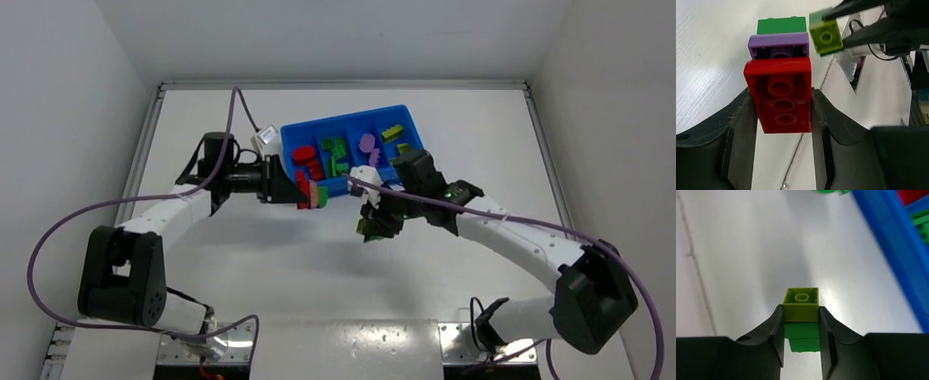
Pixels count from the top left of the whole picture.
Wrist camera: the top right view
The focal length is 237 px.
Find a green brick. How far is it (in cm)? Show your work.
Position in the image: (780, 26)
Edges: (758, 26), (806, 24)
Apparent size = sqrt((806 - 758)^2 + (26 - 24)^2) = 48 px
Real size ≈ 3.1 cm
Depth = focal length * real size / apparent size = 237 * 3.1 / 48 = 15.3 cm
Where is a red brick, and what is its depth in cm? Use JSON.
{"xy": [779, 98], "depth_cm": 13.0}
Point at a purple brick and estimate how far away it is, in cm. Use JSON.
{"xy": [778, 46], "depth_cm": 12.7}
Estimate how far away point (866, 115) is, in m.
0.64
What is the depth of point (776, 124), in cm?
15.0
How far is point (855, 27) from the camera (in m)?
0.62
